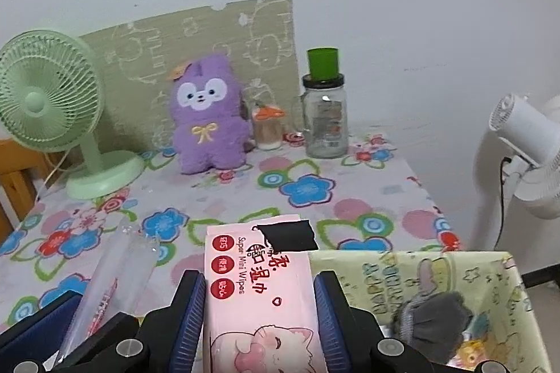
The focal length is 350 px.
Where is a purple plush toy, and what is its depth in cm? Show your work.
Pixel: (212, 135)
Endpoints: (172, 117), (240, 109)
Size in the image = √((240 - 172)² + (117 - 109)²) = 68 px
Physical size ≈ 12.5 cm
Distance = focal length × physical size / size in the image = 350 × 12.5 / 68 = 64.3 cm
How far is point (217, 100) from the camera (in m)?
0.606
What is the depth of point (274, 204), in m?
0.512
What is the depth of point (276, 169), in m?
0.601
